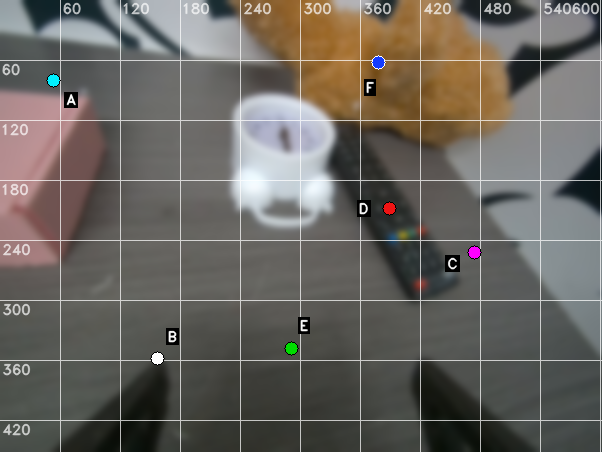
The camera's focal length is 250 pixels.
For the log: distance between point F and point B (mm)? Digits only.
271

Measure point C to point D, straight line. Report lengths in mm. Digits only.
93

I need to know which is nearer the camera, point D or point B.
point B

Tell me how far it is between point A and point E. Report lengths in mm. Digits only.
369

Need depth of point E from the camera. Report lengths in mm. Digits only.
149

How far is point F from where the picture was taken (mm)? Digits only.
233

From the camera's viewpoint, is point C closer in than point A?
yes

